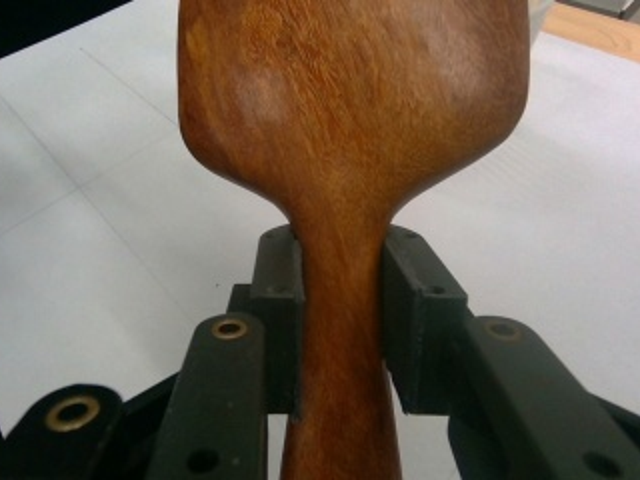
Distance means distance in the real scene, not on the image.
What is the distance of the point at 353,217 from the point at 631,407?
20.5cm

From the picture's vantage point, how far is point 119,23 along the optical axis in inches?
18.59

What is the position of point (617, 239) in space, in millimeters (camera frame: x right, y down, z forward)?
(177, -1, 268)

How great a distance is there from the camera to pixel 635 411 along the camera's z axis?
21.0 centimetres

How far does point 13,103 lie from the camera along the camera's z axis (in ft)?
1.287

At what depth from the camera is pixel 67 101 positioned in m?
0.389

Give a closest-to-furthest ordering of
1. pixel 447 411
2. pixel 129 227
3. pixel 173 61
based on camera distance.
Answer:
pixel 447 411, pixel 129 227, pixel 173 61

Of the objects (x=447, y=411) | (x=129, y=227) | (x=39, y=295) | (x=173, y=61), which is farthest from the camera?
(x=173, y=61)

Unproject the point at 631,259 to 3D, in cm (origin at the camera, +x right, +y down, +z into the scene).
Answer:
(17.9, 1.1, 26.0)

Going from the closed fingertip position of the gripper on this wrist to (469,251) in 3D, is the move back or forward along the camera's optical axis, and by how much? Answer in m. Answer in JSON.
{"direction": "forward", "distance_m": 0.156}

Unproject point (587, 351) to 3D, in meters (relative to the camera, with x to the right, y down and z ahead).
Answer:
(0.136, 0.057, 0.228)

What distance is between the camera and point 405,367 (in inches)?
3.11

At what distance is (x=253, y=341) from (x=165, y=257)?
22.9 centimetres

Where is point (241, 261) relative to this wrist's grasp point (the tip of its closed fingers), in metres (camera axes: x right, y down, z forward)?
(-0.053, 0.007, 0.159)

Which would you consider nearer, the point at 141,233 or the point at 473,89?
the point at 473,89

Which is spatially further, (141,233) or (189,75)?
(141,233)

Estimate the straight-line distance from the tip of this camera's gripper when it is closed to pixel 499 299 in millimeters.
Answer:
168

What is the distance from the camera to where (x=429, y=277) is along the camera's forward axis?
7.9 centimetres

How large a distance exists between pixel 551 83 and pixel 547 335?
0.229 meters

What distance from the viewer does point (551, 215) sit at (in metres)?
0.282

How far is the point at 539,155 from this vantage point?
0.313 m

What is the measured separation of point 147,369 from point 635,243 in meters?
0.291

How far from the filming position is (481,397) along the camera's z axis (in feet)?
0.203

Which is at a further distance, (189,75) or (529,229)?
(529,229)

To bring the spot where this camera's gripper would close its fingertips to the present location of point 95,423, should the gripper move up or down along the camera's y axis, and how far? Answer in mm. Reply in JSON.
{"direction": "down", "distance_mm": 18}

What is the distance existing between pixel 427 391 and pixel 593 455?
0.031m

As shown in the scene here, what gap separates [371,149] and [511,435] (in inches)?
2.05
